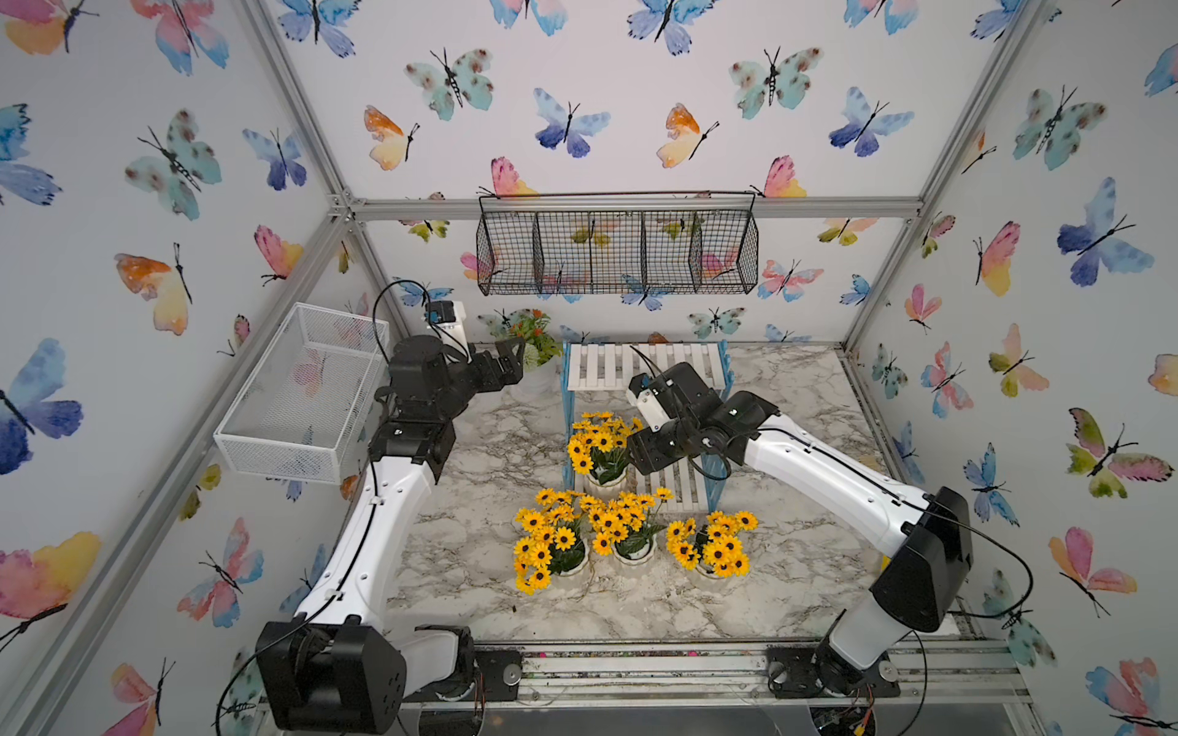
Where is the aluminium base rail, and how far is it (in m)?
(650, 672), 0.763 m
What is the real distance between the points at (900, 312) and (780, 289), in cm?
26.7
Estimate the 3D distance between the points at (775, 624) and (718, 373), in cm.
45.0
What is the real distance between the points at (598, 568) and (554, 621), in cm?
11.8
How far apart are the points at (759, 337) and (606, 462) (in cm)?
61.7
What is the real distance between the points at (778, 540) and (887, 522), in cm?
48.5
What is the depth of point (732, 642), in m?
0.798
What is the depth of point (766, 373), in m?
1.181
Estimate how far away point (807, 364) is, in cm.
119.9
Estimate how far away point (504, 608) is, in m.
0.823
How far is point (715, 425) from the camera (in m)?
0.569
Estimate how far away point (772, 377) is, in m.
1.168
